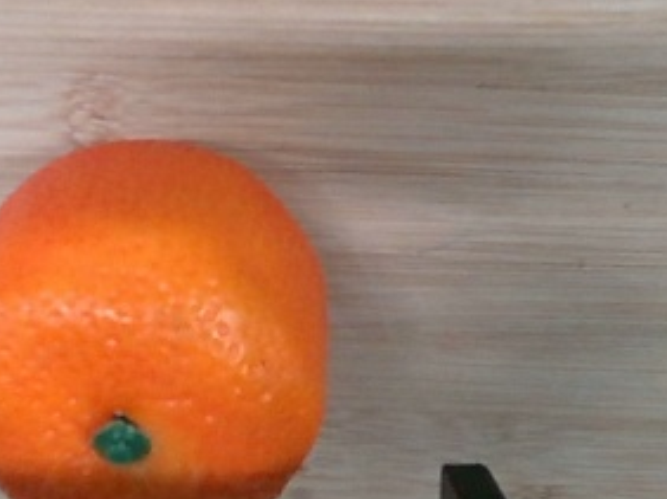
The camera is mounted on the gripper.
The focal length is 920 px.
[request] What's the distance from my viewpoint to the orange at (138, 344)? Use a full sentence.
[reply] The estimated depth of the orange at (138, 344) from the camera is 13.7 centimetres.
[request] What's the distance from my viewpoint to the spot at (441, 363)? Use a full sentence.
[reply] The estimated depth of the spot at (441, 363) from the camera is 20.4 centimetres.
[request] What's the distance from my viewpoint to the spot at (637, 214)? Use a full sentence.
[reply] The estimated depth of the spot at (637, 214) from the camera is 19.1 centimetres.
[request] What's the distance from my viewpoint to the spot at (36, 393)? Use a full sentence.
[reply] The estimated depth of the spot at (36, 393) from the camera is 13.9 centimetres.
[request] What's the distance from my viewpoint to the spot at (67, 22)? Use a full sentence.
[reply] The estimated depth of the spot at (67, 22) from the camera is 16.7 centimetres.
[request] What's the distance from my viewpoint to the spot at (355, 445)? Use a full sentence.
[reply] The estimated depth of the spot at (355, 445) from the camera is 21.2 centimetres.
